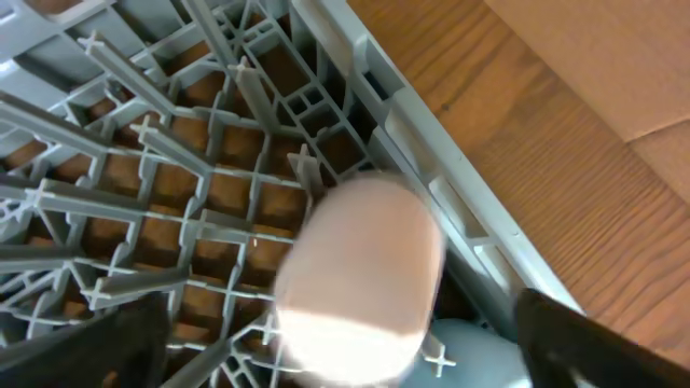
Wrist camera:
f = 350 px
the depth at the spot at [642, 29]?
19.4 cm

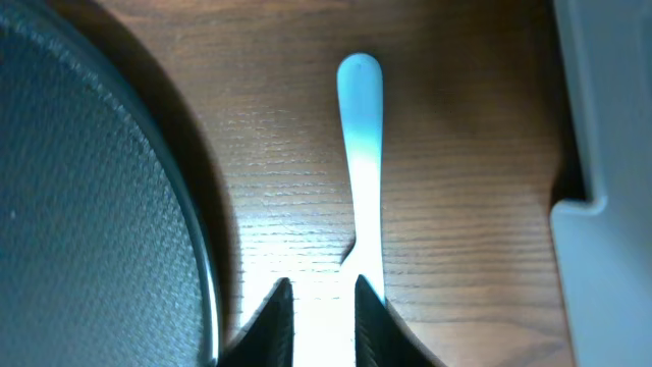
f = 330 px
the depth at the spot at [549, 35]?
15.9 cm

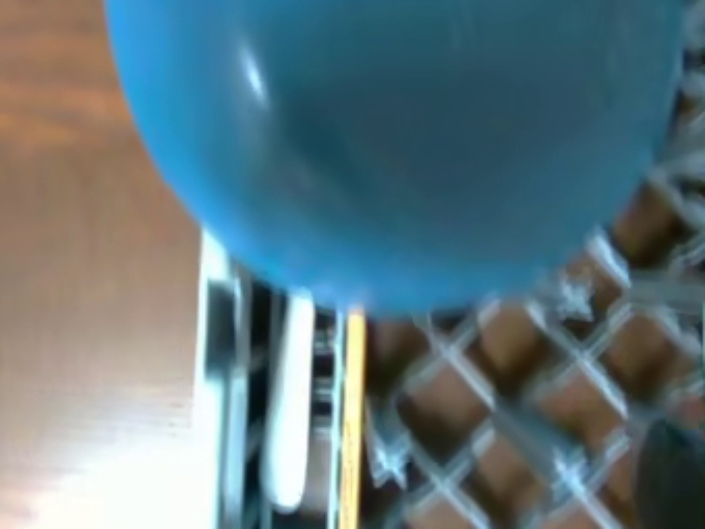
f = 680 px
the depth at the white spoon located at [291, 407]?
27.0 cm

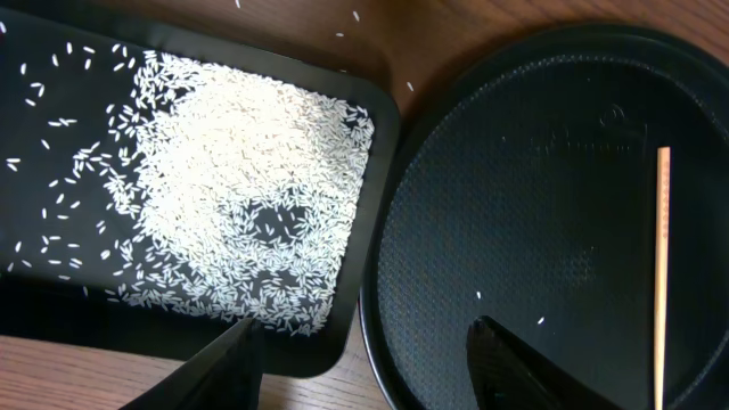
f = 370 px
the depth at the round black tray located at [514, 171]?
27.6 cm

